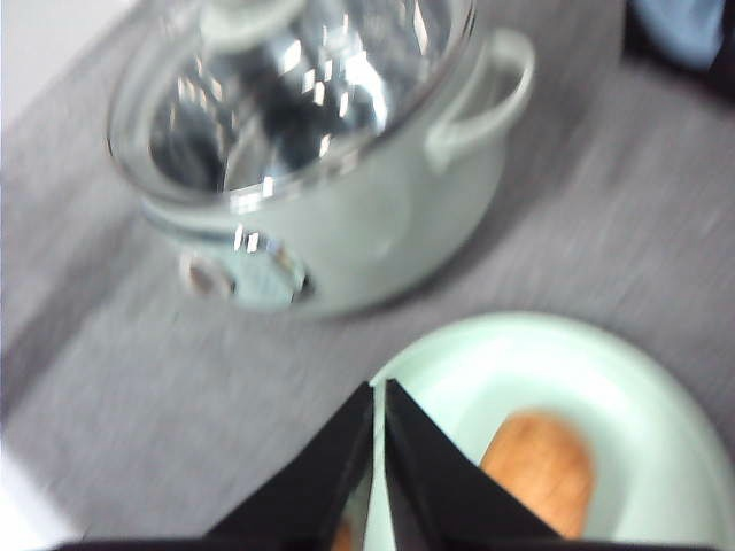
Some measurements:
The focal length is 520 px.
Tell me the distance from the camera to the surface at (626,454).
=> 0.267m from the camera.
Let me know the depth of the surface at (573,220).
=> Somewhere near 0.351m.
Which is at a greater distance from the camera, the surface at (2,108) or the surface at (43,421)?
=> I think the surface at (2,108).
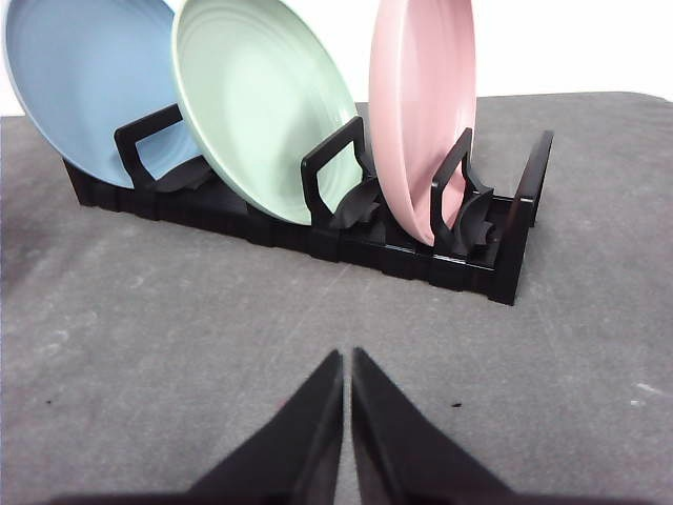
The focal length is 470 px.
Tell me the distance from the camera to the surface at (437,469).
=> 0.072m from the camera.
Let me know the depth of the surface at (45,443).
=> Somewhere near 0.238m.
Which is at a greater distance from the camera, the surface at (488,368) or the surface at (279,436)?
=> I think the surface at (488,368).
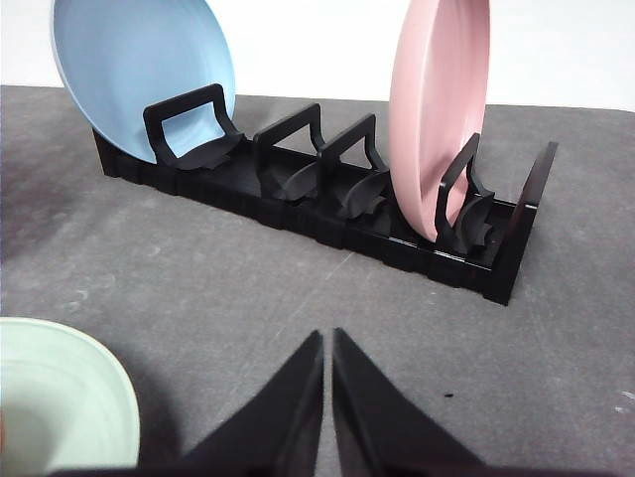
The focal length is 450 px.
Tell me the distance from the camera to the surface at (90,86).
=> 0.395m from the camera.
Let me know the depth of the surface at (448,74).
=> Somewhere near 0.363m.
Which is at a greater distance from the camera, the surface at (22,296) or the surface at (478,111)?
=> I think the surface at (478,111).
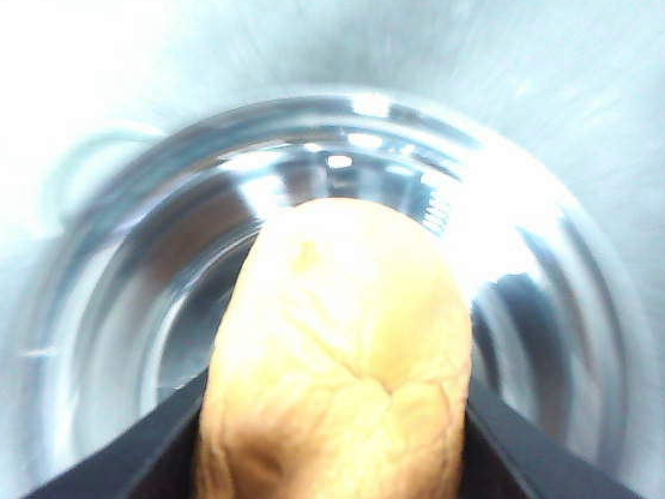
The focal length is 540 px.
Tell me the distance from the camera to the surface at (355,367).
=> 0.093m from the camera.
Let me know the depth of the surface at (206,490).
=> Somewhere near 0.092m.
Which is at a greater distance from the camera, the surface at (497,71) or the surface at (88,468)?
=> I think the surface at (497,71).
